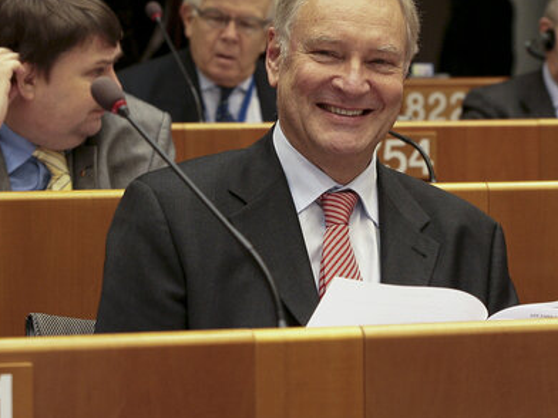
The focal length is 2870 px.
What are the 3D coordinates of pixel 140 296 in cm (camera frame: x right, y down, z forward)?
(-19, 12, 401)

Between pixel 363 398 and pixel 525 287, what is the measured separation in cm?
282

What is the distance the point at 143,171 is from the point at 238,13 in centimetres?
267

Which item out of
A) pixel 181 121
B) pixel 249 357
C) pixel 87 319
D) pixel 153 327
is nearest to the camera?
pixel 249 357

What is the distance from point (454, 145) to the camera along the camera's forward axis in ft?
24.9

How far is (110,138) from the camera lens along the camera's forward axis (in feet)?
20.2

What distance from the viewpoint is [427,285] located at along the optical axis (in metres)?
4.29

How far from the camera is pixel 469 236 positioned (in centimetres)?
446

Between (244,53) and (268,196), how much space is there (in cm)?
447

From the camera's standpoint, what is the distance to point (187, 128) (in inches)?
281

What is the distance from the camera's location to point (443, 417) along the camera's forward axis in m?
2.88

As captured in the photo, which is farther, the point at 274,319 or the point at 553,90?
the point at 553,90

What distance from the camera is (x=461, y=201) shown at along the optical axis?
4.58 metres

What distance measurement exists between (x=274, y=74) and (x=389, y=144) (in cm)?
269

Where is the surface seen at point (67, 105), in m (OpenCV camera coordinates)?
(-0.43, -0.21, 5.84)

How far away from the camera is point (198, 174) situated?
14.2 feet

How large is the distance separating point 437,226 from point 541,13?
43.3 feet

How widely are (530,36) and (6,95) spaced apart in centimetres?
1187

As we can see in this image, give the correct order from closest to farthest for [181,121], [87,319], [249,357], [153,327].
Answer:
[249,357], [153,327], [87,319], [181,121]

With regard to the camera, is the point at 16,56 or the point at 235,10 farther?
the point at 235,10

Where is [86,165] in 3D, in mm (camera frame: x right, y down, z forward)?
(-411, -93, 6131)

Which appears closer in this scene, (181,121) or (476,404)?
(476,404)

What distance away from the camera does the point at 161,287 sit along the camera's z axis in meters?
4.01
